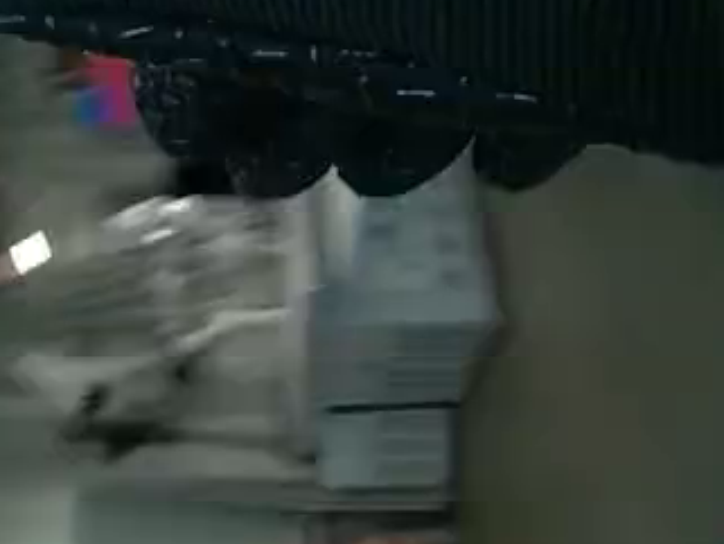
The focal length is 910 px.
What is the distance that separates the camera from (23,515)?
12.932 feet

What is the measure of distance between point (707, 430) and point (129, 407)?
2.581 meters

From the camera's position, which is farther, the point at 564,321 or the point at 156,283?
the point at 156,283

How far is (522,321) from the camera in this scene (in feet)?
10.019

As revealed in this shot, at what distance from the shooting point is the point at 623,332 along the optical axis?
227.1cm

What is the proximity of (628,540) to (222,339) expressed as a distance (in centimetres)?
218.8

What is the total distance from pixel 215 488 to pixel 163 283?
3.081 ft

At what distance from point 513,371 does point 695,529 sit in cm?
123.9

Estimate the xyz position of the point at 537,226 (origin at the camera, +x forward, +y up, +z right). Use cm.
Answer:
(288.3, 13.9, 54.0)

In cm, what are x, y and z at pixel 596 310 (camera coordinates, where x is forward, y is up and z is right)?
(242.7, -10.1, 60.5)

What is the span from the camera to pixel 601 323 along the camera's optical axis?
2395 mm

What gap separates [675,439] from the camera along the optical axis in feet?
6.596

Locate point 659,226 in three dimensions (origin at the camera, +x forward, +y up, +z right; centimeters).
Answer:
(206.5, 9.8, 65.0)

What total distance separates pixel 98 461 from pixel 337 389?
114.6 centimetres

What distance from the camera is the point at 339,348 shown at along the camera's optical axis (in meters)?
3.405

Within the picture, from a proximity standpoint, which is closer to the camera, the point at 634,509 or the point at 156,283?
the point at 634,509

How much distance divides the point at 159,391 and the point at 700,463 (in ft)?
8.113

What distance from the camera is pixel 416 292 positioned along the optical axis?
3.307 m

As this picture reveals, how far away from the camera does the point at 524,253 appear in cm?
301.2

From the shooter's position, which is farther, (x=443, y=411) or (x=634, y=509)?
(x=443, y=411)

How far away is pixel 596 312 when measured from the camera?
242.8 centimetres
